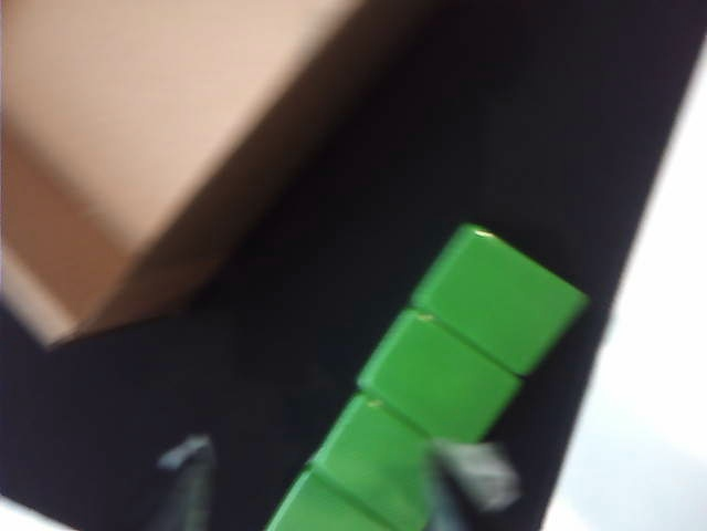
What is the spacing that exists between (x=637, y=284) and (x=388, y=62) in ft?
0.39

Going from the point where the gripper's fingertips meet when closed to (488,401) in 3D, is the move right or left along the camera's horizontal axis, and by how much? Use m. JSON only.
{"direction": "right", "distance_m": 0.050}

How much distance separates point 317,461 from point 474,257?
88mm

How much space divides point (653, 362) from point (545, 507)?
0.211 ft

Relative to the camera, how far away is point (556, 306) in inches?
6.18

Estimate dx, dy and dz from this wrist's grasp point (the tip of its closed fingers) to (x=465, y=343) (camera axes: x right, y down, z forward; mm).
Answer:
(43, -13, 68)

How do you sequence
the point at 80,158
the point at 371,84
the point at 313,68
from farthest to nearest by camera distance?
the point at 80,158 > the point at 371,84 > the point at 313,68

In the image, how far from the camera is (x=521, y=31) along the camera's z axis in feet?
0.59

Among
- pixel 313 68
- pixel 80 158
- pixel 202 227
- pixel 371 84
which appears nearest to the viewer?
pixel 313 68

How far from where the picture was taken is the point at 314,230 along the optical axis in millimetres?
198

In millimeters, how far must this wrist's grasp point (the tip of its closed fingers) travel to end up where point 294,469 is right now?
117

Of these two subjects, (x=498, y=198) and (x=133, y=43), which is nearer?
(x=498, y=198)

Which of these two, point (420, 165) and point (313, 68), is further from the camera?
point (420, 165)

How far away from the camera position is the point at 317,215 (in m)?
0.20

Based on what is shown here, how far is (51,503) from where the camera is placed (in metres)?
0.23

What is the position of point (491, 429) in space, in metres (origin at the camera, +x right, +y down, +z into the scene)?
(0.047, 0.060, 0.185)

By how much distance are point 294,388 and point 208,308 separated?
49mm

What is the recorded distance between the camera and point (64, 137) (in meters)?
0.22

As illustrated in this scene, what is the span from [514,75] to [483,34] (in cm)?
1.9

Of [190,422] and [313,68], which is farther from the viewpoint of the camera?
[190,422]

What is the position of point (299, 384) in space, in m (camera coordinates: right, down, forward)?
(-0.025, 0.047, 0.200)

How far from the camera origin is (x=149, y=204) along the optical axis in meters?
0.21

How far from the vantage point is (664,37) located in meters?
0.17

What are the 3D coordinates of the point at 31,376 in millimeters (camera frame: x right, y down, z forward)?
(-151, 50, 229)

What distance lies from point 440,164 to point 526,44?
0.05 metres

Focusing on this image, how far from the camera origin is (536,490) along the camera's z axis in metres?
0.18

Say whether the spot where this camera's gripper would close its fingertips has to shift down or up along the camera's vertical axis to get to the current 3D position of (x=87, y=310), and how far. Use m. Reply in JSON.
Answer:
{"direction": "up", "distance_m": 0.024}
